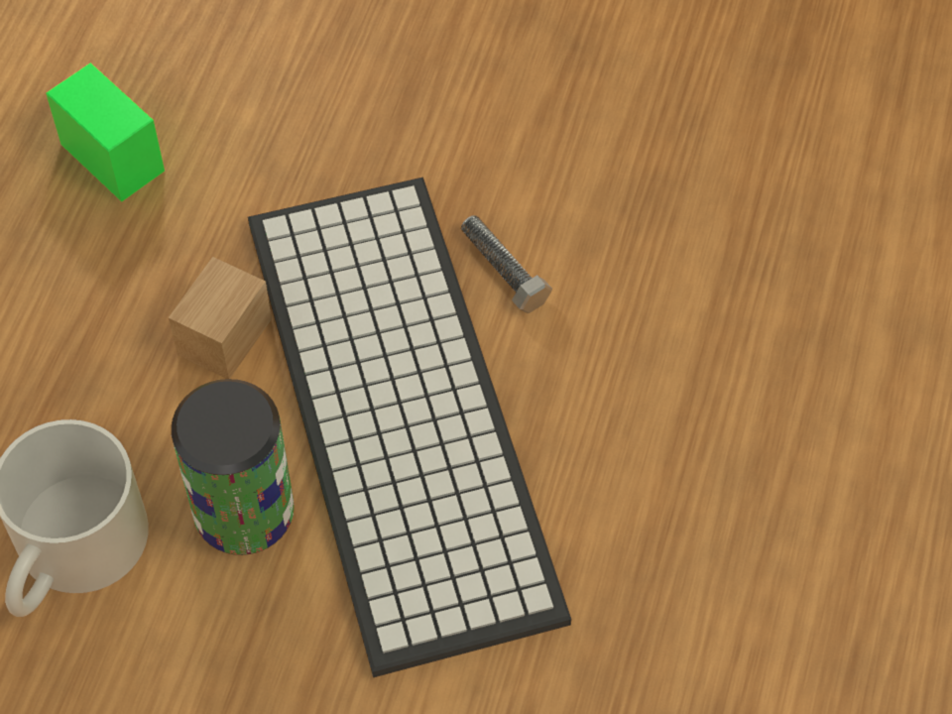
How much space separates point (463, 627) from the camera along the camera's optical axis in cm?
119.8

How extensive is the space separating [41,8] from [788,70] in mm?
577

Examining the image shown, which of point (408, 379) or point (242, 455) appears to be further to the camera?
point (408, 379)

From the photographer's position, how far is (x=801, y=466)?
4.191 ft

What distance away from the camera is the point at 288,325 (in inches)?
51.75

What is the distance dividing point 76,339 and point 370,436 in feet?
0.73

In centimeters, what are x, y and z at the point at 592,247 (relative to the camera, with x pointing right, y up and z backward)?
(8.3, 7.8, -136.6)

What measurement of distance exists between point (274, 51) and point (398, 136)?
4.94 inches

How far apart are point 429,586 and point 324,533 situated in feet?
0.28

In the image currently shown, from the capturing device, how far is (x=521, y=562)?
1.22 meters

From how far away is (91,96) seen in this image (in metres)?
1.35

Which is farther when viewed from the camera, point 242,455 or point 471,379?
point 471,379

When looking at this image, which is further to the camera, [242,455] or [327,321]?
[327,321]

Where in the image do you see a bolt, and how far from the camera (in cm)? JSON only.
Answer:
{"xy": [507, 266], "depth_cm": 133.5}

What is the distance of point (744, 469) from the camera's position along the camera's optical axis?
1.28 metres

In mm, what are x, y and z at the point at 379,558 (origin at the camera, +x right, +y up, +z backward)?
(-62, -129, -1222)

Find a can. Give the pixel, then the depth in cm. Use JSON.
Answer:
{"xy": [234, 465], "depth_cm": 113.8}

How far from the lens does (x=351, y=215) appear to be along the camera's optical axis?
4.456 feet

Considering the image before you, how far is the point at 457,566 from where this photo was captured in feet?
4.00
